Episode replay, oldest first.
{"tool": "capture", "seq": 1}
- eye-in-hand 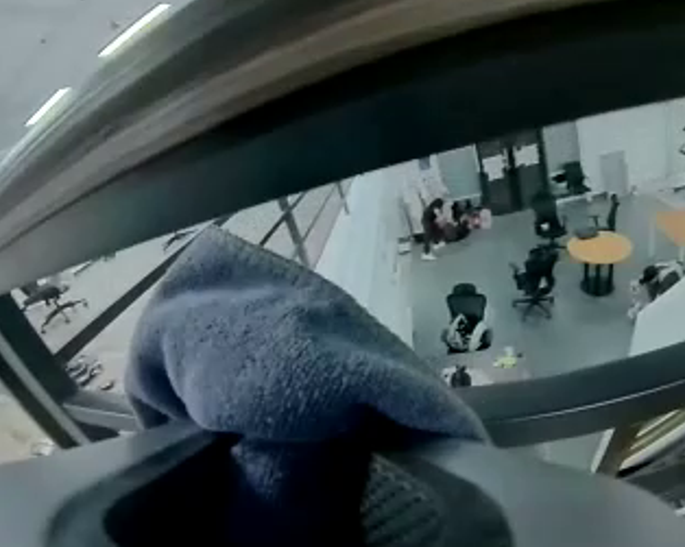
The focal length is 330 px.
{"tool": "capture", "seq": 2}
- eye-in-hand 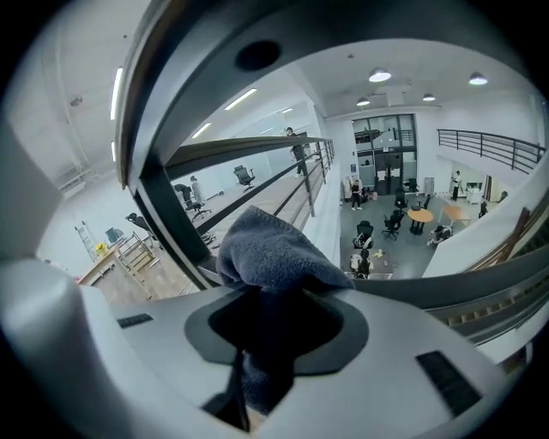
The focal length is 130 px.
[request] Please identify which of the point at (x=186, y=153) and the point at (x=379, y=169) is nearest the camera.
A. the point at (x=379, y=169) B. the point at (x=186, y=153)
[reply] B.
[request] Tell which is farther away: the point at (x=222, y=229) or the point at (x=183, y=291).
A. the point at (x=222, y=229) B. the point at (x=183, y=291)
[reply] A.
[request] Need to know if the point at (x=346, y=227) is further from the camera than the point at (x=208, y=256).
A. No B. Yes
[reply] B.
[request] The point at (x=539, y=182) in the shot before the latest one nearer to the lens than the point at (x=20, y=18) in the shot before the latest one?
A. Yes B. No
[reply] B.
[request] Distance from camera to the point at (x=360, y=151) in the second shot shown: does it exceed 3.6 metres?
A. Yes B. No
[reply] A.
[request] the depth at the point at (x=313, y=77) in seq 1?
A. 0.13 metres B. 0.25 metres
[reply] A.
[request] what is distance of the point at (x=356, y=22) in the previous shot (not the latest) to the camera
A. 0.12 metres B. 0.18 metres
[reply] A.
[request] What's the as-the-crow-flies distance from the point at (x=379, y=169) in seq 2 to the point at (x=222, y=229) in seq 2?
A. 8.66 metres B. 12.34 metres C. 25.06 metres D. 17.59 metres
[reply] A.
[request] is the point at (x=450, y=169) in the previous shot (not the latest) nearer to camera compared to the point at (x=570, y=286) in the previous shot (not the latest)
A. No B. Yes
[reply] A.
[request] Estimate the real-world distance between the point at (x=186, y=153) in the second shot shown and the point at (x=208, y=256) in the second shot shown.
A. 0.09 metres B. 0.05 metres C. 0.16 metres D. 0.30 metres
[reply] D.
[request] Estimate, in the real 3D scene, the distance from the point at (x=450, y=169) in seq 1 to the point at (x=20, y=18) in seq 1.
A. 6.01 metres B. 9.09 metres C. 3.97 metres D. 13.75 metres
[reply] B.
